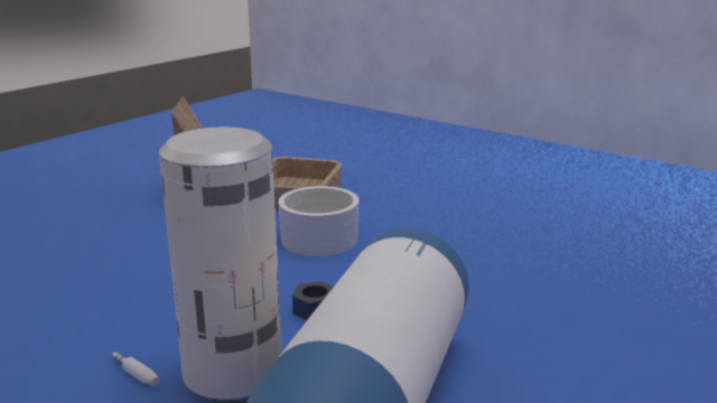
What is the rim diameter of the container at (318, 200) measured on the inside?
2.1in
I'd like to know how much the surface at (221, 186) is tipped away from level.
90°
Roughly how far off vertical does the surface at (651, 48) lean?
0°
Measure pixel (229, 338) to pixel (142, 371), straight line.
2.5in
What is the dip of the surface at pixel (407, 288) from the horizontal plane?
24°
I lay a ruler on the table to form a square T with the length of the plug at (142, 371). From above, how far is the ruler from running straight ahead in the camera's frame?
41°
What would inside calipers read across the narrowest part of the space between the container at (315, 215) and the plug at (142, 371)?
6.5in
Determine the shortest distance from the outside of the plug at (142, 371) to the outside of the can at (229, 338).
0.5in
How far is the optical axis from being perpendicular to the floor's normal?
21°
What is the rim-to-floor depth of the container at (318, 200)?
1.0in
